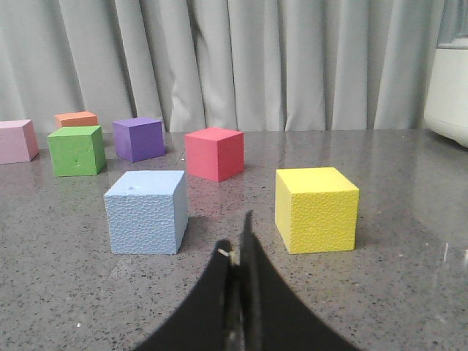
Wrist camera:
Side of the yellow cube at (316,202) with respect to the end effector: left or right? Relative to the end effector, the yellow cube at (316,202) falls on the right.
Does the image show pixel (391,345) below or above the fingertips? Pixel (391,345) appears below the fingertips in the image.
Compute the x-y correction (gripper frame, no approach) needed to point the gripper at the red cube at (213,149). The sideways and vertical offset from the gripper's axis to the red cube at (213,149) is 2.9 centimeters left and 7.6 centimeters down.
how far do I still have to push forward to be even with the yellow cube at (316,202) Counting only the direction the gripper points, the yellow cube at (316,202) is ahead of the jaw tips by 17.9 centimeters.
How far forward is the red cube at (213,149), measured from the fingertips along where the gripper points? Moving straight along its axis, the tool tip reaches the level of the red cube at (213,149) after 36.1 centimeters.
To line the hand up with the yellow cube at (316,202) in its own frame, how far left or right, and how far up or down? Aligning the claw with the yellow cube at (316,202) in the gripper's frame takes 6.8 centimeters right and 6.5 centimeters down.
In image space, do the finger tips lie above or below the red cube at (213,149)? In the shot, the finger tips are below the red cube at (213,149).
